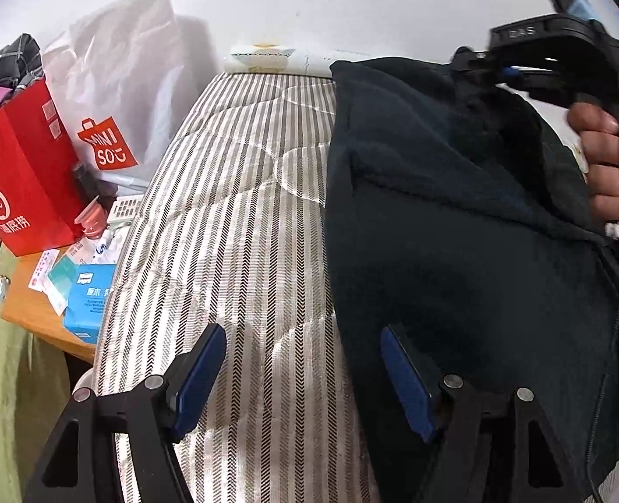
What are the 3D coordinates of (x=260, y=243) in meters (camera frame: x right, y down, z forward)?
(-0.030, -0.005, 0.165)

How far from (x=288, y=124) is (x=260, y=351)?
0.687 feet

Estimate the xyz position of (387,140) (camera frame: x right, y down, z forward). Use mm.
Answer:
(65, -91, 204)

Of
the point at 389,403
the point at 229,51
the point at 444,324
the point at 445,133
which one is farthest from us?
the point at 229,51

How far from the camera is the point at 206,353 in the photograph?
0.292ft

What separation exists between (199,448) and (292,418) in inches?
1.94

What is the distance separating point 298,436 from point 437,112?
0.321 m

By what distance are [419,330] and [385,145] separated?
14.3 cm

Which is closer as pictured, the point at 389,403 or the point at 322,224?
the point at 389,403

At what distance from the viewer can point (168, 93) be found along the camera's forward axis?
289mm

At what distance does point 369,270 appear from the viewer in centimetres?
15.2

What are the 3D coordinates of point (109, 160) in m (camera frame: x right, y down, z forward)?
(-0.294, -0.136, 0.302)

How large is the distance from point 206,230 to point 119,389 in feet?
0.371

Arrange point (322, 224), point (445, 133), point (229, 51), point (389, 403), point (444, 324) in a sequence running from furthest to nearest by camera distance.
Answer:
1. point (229, 51)
2. point (445, 133)
3. point (322, 224)
4. point (444, 324)
5. point (389, 403)

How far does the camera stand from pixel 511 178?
219 millimetres

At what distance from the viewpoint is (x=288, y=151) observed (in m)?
0.220

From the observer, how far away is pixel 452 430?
2.07 inches

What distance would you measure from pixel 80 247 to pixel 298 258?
1.269 ft

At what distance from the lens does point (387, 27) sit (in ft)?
0.944

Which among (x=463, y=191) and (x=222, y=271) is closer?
(x=222, y=271)

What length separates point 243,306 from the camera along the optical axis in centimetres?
14.2

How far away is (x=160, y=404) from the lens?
0.204 ft

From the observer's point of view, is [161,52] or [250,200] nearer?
[250,200]
